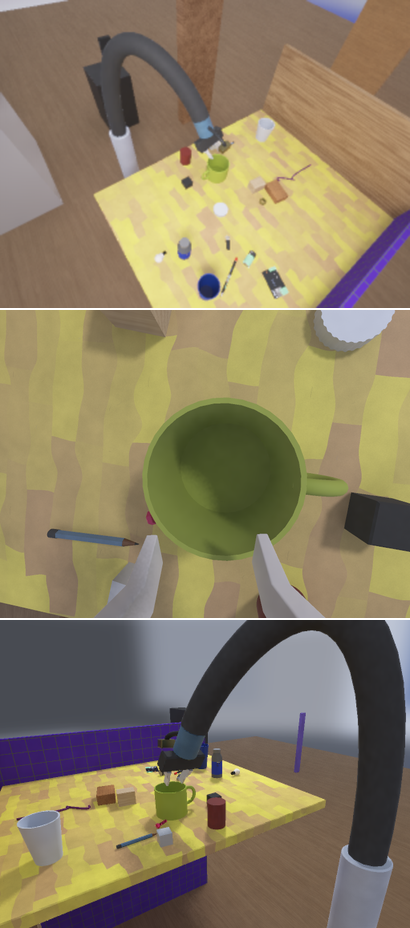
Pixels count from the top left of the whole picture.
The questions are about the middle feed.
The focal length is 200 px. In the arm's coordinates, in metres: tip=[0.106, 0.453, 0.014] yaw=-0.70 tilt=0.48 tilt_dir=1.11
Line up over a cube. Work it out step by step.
Cube: pixel (379, 521)
Where the gripper would land: (219, 497)
Error right in the picture ≈ 0.121 m
Error up in the picture ≈ -0.009 m
Picture right, in the arm's axes = (cos(yaw), sin(yaw)) = (cos(-0.70), sin(-0.70)) = (0.765, -0.644)
Picture up, in the arm's axes = (-sin(yaw), cos(yaw)) = (0.644, 0.765)
Move = error right × picture right + error up × picture up = 0.121 × (0.765, -0.644) + (-0.009) × (0.644, 0.765) = (0.087, -0.085) m
Goal = tip + move = (0.106, 0.453) + (0.087, -0.085) = (0.193, 0.368) m
Length of the move = √(0.087² + (-0.085)²) = 0.122 m
Lined up before the move (within 0.02 m)? 0.122 ≥ 0.02, so no
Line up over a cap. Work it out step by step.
Cap: pixel (349, 327)
Where the gripper would land: (219, 497)
Error right in the picture ≈ 0.107 m
Error up in the picture ≈ 0.142 m
Picture right, in the arm's axes = (cos(yaw), sin(yaw)) = (cos(-0.70), sin(-0.70)) = (0.765, -0.644)
Picture up, in the arm's axes = (-sin(yaw), cos(yaw)) = (0.644, 0.765)
Move = error right × picture right + error up × picture up = 0.107 × (0.765, -0.644) + 0.142 × (0.644, 0.765) = (0.173, 0.040) m
Goal = tip + move = (0.106, 0.453) + (0.173, 0.040) = (0.279, 0.493) m
Length of the move = √(0.173² + 0.040²) = 0.178 m
Lined up before the move (within 0.02 m)? 0.178 ≥ 0.02, so no
